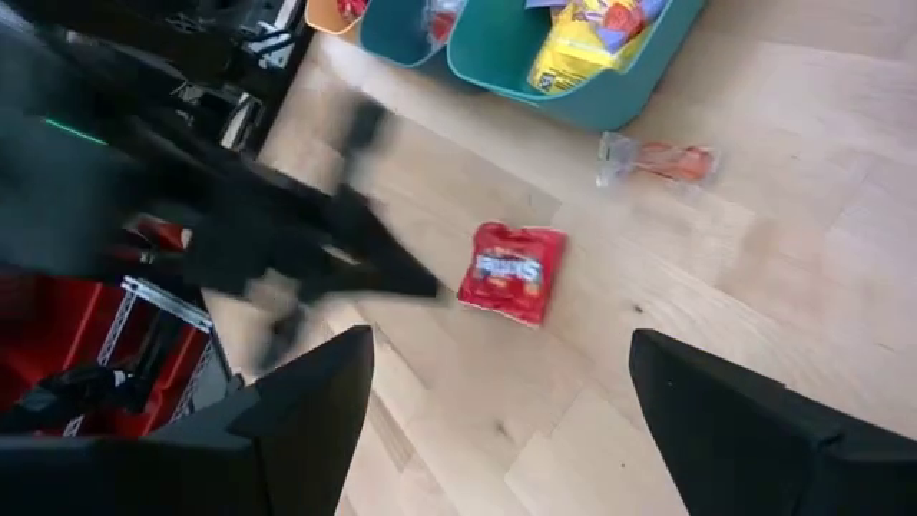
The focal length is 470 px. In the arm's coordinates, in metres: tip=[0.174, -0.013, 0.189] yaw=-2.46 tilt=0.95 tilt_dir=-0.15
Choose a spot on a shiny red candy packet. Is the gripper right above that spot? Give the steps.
Shiny red candy packet: pixel (510, 273)
Going straight down, the gripper lands at: (732, 372)
Error right in the image ≈ -0.137 m
Error up in the image ≈ 0.076 m
Image right, in the arm's axes = (cos(yaw), sin(yaw)) = (cos(-2.46), sin(-2.46)) = (-0.777, -0.630)
Image up, in the arm's axes = (-sin(yaw), cos(yaw)) = (0.630, -0.777)
Move = error right · image right + error up · image up = -0.137 · (-0.777, -0.630) + 0.076 · (0.630, -0.777) = (0.154, 0.027) m
Goal = tip + move = (0.174, -0.013) + (0.154, 0.027) = (0.328, 0.014) m
Length of the move = √(0.154² + 0.027²) = 0.156 m
Lined up (within 0.02 m)? 0.156 ≥ 0.02, so no
